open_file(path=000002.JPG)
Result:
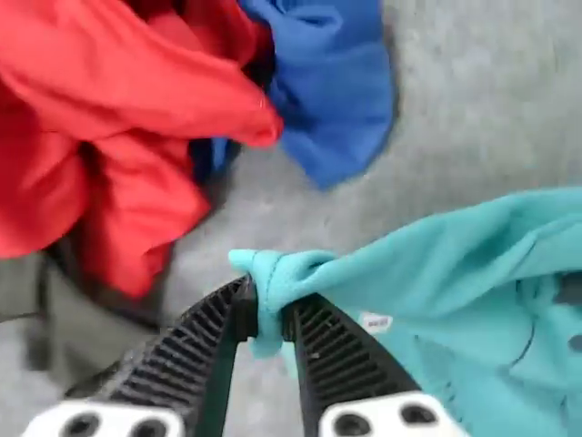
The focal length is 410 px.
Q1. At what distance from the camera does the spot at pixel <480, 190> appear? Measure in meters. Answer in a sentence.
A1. The depth is 0.220 m.

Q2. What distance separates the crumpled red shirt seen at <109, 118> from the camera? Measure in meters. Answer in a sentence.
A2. That's 0.199 m.

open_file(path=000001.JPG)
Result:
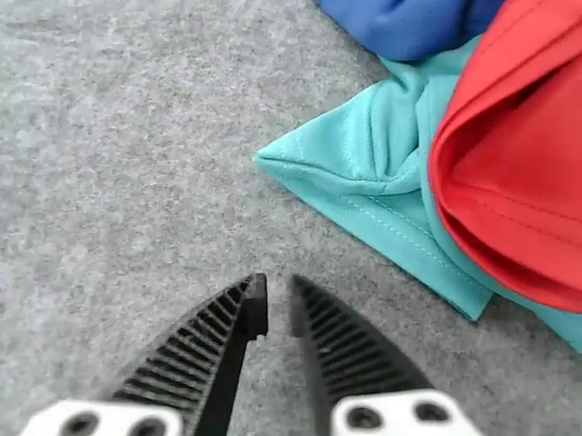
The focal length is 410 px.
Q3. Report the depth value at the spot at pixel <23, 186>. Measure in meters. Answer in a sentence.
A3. Its depth is about 0.163 m.

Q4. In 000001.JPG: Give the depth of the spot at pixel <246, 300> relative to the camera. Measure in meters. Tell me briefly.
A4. 0.116 m or so.

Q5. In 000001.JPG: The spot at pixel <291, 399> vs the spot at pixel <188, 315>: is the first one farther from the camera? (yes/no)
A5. Yes

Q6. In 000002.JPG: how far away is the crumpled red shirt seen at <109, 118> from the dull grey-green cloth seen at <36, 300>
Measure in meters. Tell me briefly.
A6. Around 0.121 m, point to point.

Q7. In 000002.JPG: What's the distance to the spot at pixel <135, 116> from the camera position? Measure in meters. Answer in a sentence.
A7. It's about 0.186 m away.

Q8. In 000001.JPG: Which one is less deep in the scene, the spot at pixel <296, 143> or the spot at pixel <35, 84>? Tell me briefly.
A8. Closer: the spot at pixel <296, 143>

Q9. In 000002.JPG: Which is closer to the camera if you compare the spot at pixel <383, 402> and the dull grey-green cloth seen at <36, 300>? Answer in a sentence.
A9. The spot at pixel <383, 402> is closer to the camera.

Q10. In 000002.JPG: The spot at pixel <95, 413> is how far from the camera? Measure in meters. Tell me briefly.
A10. Approximately 0.073 m.

